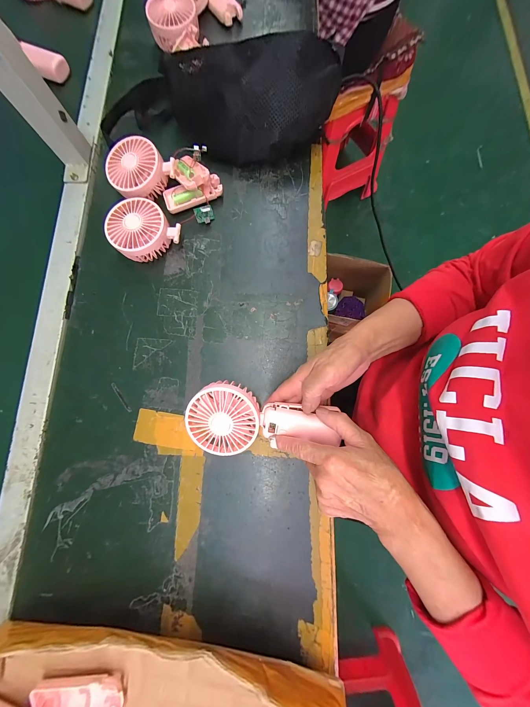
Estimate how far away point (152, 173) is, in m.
0.352
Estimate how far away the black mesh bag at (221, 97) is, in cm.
36.5
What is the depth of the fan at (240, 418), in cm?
29.5
